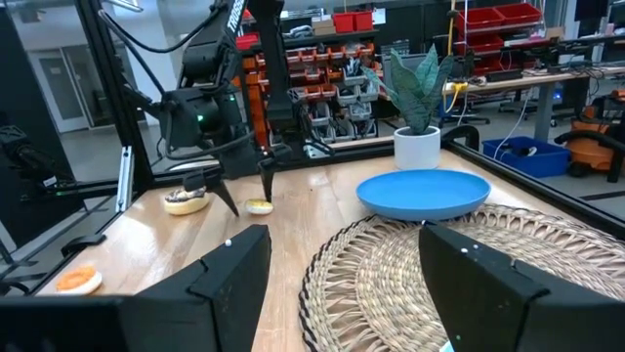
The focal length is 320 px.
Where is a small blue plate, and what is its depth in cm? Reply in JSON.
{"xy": [411, 195], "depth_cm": 52.1}
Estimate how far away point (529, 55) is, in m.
3.17
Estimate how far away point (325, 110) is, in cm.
236.0
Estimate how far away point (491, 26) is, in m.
3.83
